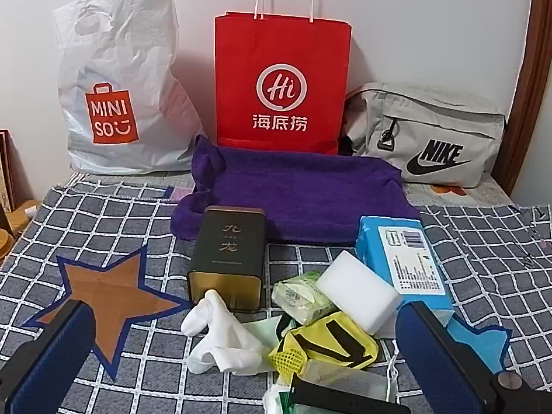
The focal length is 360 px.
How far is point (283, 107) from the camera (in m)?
0.609
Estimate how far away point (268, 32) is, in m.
0.538
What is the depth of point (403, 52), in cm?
65.6
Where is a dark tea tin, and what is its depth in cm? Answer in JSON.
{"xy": [228, 256], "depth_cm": 38.2}
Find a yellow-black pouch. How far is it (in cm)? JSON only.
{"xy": [327, 345], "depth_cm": 34.2}
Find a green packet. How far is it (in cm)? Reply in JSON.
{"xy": [301, 298], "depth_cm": 36.0}
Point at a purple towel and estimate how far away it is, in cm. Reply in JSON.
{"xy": [299, 192], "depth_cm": 60.2}
